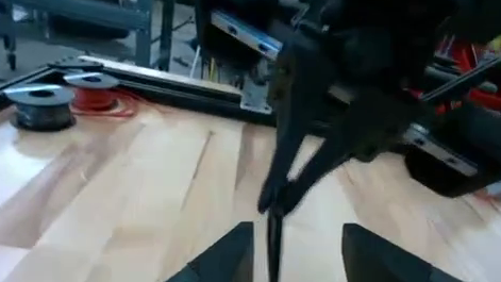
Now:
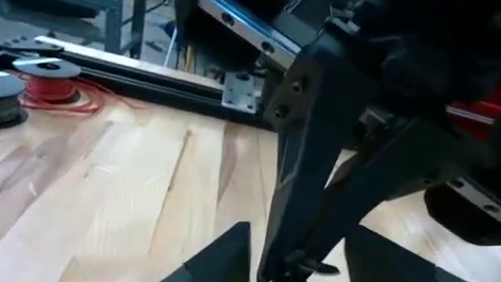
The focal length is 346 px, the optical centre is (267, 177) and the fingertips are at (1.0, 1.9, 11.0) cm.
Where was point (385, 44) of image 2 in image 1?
[343, 36]
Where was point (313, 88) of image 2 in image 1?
[291, 72]
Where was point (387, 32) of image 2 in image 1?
[345, 27]
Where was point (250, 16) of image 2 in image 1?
[248, 26]
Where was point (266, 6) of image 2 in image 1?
[257, 17]
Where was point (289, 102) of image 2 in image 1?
[281, 88]
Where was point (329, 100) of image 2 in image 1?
[303, 82]
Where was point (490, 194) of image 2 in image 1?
[448, 148]
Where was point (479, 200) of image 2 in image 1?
[441, 155]
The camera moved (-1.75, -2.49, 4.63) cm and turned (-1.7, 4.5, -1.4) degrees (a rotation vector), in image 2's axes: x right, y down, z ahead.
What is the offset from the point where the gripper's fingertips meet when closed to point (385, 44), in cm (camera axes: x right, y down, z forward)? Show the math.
Same point in image 1: (343, 36)
Lens distortion: small
With the camera's turn undone = (343, 36) rotated by (1.7, -4.5, 1.4) degrees = (319, 28)
Shift in x = 319 - 385 = -66 px
Pixels from centre = 319 - 267 = 52 px
Depth = (focal length * move right - pixels from centre * move ahead) / shift = (346 * (-1.75) - 52 * 4.63) / (-66) = (-605.5 - 240.76) / (-66) = -846.26 / (-66) = 12.8 cm
Right of the camera = (x - centre x) * depth / focal length = (385 - 267) * 12.8 / 346 = 4.4 cm
Down from the camera = (y - centre y) * depth / focal length = (44 - 177) * 12.8 / 346 = -4.9 cm
From the fingertips = (right, down, depth) - fingertips = (4.4, -4.9, 12.8) - (1.0, 1.9, 11.0) = (3.4, -6.8, 1.8) cm
Between the fingers? no
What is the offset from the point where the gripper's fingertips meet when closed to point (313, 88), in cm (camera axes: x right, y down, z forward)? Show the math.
Same point in image 1: (291, 72)
Lens distortion: small
With the camera's turn undone = (291, 72) rotated by (1.7, -4.5, 1.4) degrees = (267, 61)
Shift in x = 267 - 313 = -46 px
Pixels from centre = 267 - 267 = 0 px
Depth = (focal length * move right - pixels from centre * move ahead) / shift = (346 * (-1.75) - 0 * 4.63) / (-46) = (-605.5 - 0) / (-46) = -605.5 / (-46) = 13.2 cm
Right of the camera = (x - centre x) * depth / focal length = (313 - 267) * 13.2 / 346 = 1.8 cm
Down from the camera = (y - centre y) * depth / focal length = (88 - 177) * 13.2 / 346 = -3.4 cm
From the fingertips = (right, down, depth) - fingertips = (1.8, -3.4, 13.2) - (1.0, 1.9, 11.0) = (0.8, -5.3, 2.2) cm
Between the fingers? no
